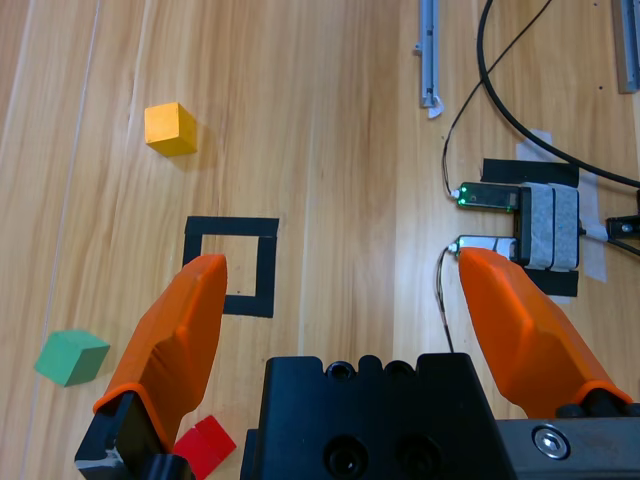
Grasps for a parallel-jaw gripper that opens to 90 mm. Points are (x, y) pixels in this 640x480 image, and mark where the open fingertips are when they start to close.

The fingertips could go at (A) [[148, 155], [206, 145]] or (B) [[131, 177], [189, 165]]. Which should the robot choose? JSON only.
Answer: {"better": "A", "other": "misses"}

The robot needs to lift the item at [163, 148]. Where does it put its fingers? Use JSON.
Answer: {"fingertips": [[143, 133], [209, 128]]}

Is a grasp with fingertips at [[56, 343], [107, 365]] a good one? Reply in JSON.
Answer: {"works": true}

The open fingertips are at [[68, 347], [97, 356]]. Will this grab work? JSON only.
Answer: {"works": false, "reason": "too_narrow"}

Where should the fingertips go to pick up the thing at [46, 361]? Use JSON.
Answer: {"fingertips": [[71, 391], [105, 328]]}

